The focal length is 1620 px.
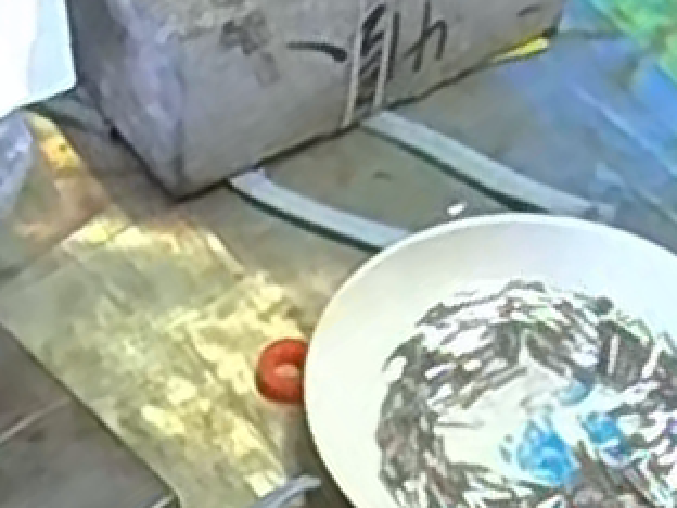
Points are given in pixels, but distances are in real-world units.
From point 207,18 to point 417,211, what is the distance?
0.293 feet

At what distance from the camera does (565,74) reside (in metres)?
0.527

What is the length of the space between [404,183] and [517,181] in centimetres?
3.4

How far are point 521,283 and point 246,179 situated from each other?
9.1 cm

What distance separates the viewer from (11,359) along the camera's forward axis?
382 millimetres

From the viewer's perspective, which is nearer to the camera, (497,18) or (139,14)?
(139,14)

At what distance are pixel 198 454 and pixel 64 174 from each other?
0.351 feet

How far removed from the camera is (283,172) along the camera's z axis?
49.7 cm

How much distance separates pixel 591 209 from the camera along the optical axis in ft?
1.557

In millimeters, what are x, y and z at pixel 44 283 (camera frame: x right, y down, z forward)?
(-85, 8, 463)

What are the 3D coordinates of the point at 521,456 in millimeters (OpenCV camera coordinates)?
(47, 53, 424)

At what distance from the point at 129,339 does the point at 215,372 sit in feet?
0.090

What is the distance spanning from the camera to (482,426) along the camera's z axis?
43.0 centimetres

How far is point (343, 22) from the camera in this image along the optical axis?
476mm

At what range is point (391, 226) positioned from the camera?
1.577ft

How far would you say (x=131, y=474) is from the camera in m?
0.363

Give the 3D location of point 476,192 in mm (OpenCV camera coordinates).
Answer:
(41, -18, 489)

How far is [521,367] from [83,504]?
14.0cm

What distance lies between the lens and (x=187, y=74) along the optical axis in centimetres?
44.9
